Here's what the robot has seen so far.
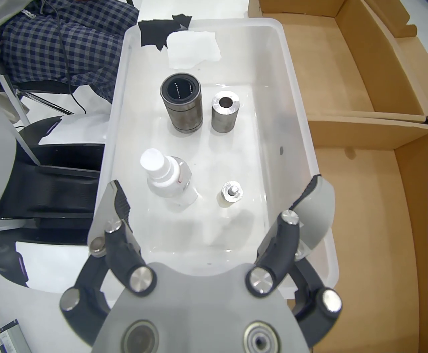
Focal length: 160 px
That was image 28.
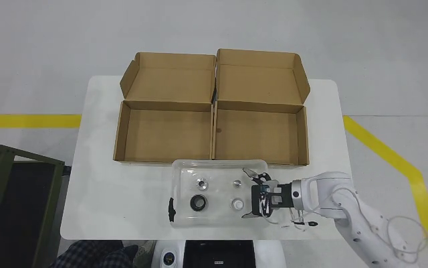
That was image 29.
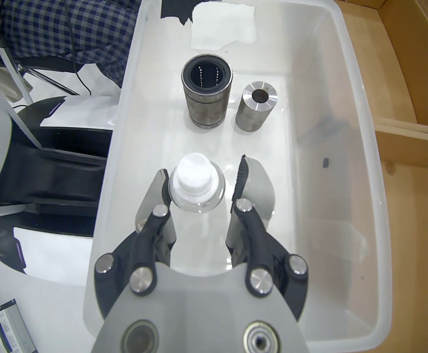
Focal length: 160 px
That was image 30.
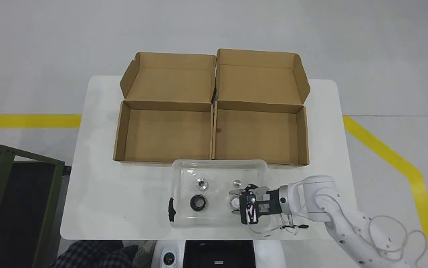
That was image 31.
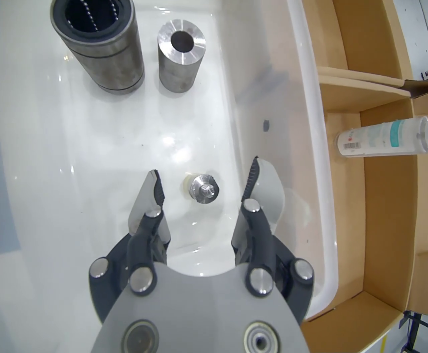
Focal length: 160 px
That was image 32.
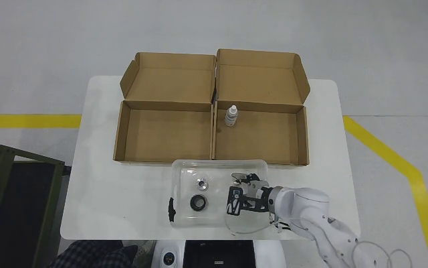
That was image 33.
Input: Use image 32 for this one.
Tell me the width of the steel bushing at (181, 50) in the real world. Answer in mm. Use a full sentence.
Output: To grasp the steel bushing at (181, 50), the gripper must open about 36mm.
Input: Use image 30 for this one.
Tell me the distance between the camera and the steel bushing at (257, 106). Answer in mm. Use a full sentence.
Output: The steel bushing at (257, 106) appears at a camera distance of 169mm.
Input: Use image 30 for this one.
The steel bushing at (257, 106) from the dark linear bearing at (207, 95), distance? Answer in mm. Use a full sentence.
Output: In the real scene, the steel bushing at (257, 106) and the dark linear bearing at (207, 95) are separated by 57mm, point to point.
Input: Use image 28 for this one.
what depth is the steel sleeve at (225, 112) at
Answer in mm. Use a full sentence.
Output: The scene depth at the steel sleeve at (225, 112) is 209mm.
